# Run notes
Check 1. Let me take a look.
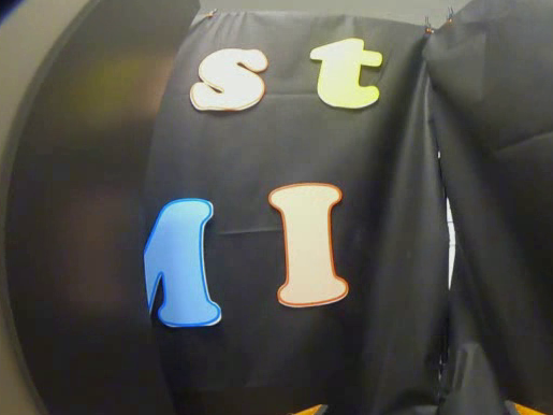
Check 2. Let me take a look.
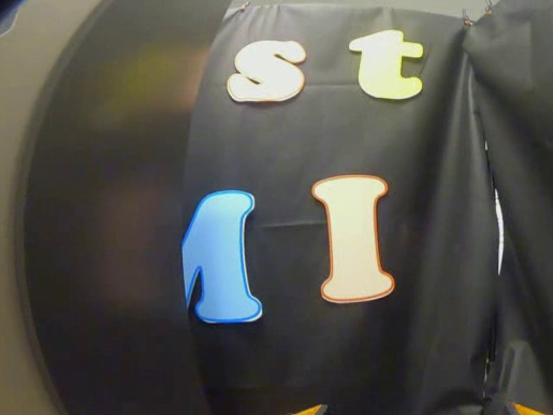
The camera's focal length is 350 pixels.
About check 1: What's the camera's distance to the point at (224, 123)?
32.4 inches.

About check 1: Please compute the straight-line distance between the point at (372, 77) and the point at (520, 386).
36.7 inches.

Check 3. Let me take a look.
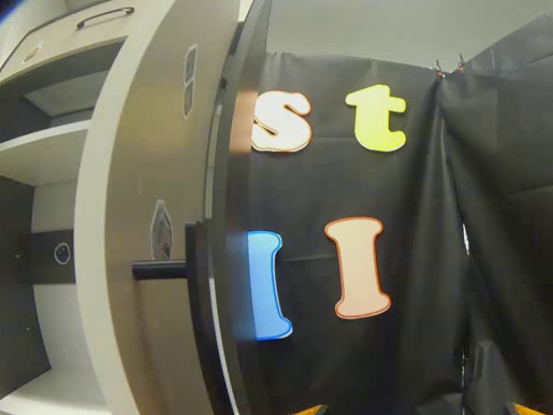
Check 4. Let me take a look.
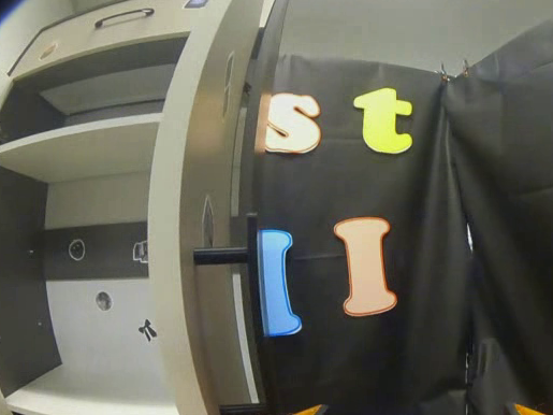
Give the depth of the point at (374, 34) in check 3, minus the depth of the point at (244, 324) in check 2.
17.5 inches.

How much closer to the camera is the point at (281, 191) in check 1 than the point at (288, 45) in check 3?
11.8 inches.

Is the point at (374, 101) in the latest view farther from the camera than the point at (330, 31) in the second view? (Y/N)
Y.

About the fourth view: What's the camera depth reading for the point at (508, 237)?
28.8 inches.

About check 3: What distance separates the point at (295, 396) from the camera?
32.1 inches.

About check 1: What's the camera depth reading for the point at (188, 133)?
31.7 inches.

